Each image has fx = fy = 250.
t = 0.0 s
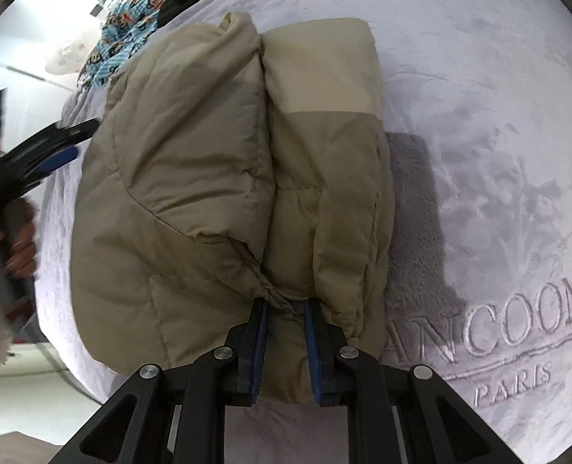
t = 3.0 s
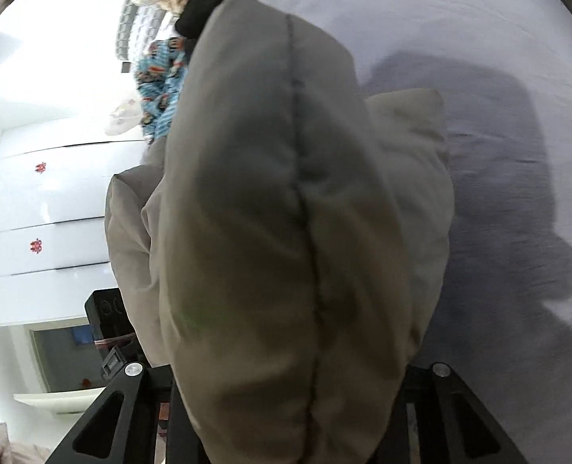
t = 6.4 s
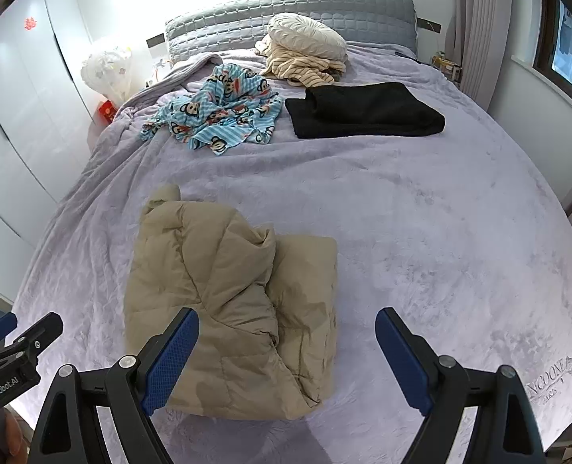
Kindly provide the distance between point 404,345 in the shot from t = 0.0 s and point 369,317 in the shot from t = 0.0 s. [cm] 3.8
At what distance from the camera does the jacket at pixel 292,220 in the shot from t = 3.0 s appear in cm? 5.2
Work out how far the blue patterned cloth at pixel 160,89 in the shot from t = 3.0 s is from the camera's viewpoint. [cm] 67.5
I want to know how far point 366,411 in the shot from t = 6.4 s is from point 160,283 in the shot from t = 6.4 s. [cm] 33.8
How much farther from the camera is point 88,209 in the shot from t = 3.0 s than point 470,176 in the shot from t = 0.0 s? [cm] 144.2
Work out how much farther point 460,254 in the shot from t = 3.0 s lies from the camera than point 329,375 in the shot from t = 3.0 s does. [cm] 5.0
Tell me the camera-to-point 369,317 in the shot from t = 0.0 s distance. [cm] 11.4
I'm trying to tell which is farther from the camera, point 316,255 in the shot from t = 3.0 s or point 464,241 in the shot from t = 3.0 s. point 464,241 in the shot from t = 3.0 s
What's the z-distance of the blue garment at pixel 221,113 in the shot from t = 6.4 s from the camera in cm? 69.4
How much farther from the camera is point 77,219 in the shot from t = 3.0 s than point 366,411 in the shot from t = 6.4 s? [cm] 121.3
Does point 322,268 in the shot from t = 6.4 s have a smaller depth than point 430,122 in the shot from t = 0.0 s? No.
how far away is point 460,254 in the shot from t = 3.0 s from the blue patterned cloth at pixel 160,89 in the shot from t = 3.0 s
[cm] 92.9
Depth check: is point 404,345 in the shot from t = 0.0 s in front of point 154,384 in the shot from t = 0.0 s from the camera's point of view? No.
